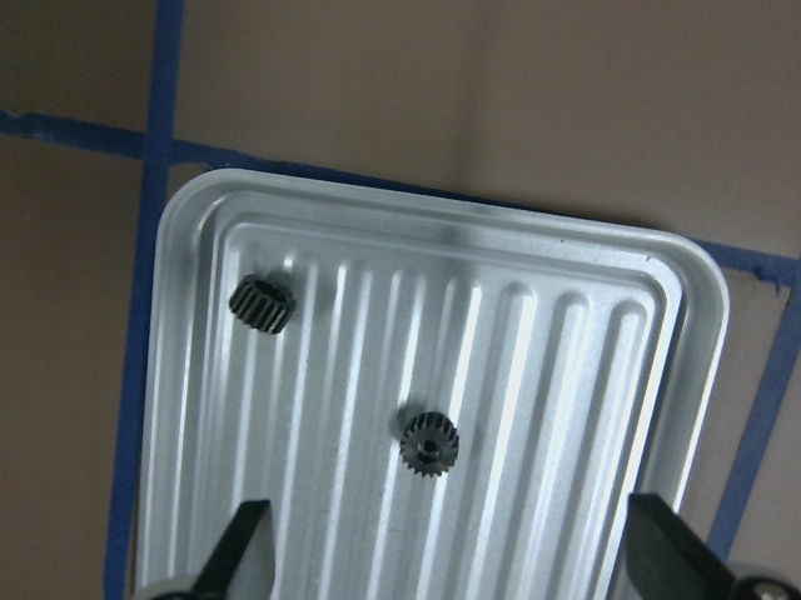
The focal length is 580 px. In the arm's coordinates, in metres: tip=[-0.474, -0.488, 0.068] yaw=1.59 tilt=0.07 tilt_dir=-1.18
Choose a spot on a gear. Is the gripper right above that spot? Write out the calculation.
Gear: pixel (431, 444)
Going straight down, the gripper lands at: (445, 437)
Offset right in the picture ≈ -0.005 m
Offset up in the picture ≈ -0.004 m
Picture right, in the arm's axes = (cos(yaw), sin(yaw)) = (cos(1.59), sin(1.59)) = (-0.019, 1.000)
Picture up, in the arm's axes = (-sin(yaw), cos(yaw)) = (-1.000, -0.019)
Move = offset right * picture right + offset up * picture up = -0.005 * (-0.019, 1.000) + (-0.004) * (-1.000, -0.019) = (0.004, -0.005) m
New position = tip + move = (-0.474, -0.488) + (0.004, -0.005) = (-0.470, -0.493) m
Length of the move = sqrt(0.004^2 + (-0.005)^2) = 0.006 m
Lined up (within 0.02 m)? 0.006 < 0.02, so yes
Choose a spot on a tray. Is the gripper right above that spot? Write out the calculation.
Tray: pixel (696, 326)
Going straight down, the gripper lands at: (445, 437)
Offset right in the picture ≈ 0.091 m
Offset up in the picture ≈ 0.038 m
Picture right, in the arm's axes = (cos(yaw), sin(yaw)) = (cos(1.59), sin(1.59)) = (-0.019, 1.000)
Picture up, in the arm's axes = (-sin(yaw), cos(yaw)) = (-1.000, -0.019)
Move = offset right * picture right + offset up * picture up = 0.091 * (-0.019, 1.000) + 0.038 * (-1.000, -0.019) = (-0.040, 0.090) m
New position = tip + move = (-0.474, -0.488) + (-0.040, 0.090) = (-0.514, -0.398) m
Length of the move = sqrt((-0.040)^2 + 0.090^2) = 0.098 m
Lined up (within 0.02 m)? 0.098 >= 0.02, so no
